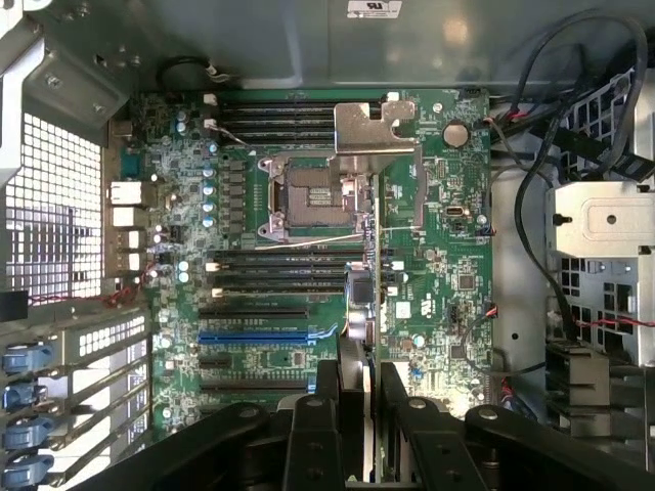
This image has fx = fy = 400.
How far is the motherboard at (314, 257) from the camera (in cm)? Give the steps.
Physical size ≈ 30.3 cm
Endpoints: (115, 267), (490, 250)
Size in the image = √((490 - 115)² + (267 - 250)²) = 375 px
Depth = focal length × physical size / size in the image = 400 × 30.3 / 375 = 32.3 cm
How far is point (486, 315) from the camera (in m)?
0.314
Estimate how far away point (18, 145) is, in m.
0.201
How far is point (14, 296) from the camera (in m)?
0.200
